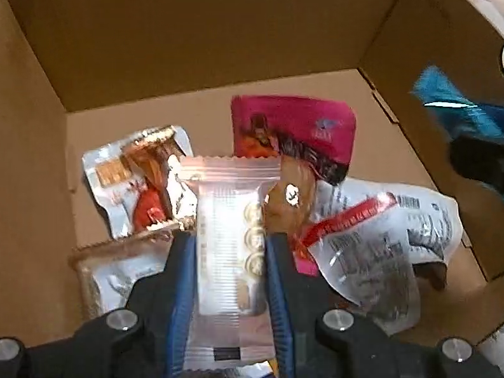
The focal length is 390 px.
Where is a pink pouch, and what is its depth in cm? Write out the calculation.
Location: (292, 131)
Edge pixels: (232, 127), (353, 145)
Size in the image = sqrt((353 - 232)^2 + (145 - 127)^2) = 122 px
Physical size: about 7.5 cm
Depth = focal length * physical size / size in the image = 390 * 7.5 / 122 = 24.0 cm
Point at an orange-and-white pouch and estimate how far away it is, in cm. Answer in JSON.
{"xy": [136, 182], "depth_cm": 23.4}
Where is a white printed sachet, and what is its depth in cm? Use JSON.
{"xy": [377, 245], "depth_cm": 22.5}
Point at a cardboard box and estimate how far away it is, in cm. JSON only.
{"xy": [174, 29], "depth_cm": 25.3}
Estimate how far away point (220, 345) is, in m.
0.11
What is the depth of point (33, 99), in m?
0.20
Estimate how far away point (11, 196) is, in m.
0.15
